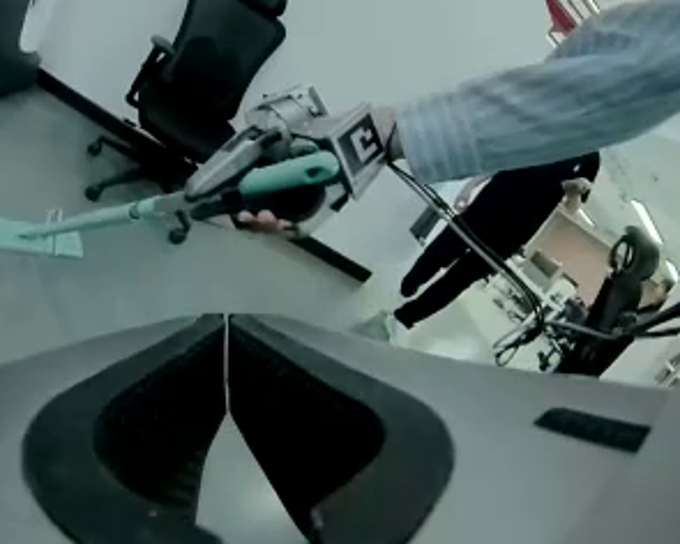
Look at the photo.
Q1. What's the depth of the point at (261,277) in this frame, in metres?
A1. 1.756 metres

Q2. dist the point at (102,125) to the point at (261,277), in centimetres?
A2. 124.9 centimetres

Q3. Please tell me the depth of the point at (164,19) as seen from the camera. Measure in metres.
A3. 1.253 metres

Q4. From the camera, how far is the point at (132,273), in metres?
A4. 1.117 metres

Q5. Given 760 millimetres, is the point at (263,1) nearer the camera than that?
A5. no

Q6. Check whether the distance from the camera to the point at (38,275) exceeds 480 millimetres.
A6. yes

